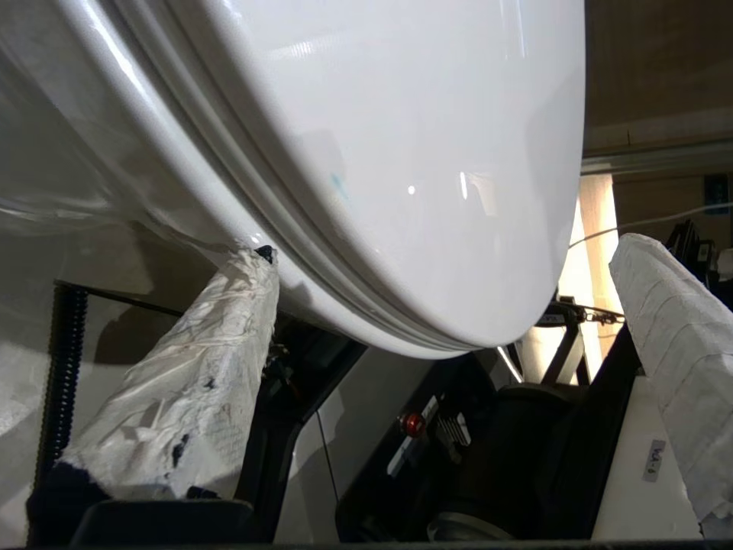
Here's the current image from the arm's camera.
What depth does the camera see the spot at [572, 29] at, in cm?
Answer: 34.7 cm
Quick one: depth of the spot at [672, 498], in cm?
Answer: 31.5 cm
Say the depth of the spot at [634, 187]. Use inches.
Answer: 49.1 in
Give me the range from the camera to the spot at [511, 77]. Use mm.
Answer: 268 mm
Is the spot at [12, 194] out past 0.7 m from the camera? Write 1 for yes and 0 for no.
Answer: 0
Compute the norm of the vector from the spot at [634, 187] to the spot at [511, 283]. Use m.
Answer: 1.173 m
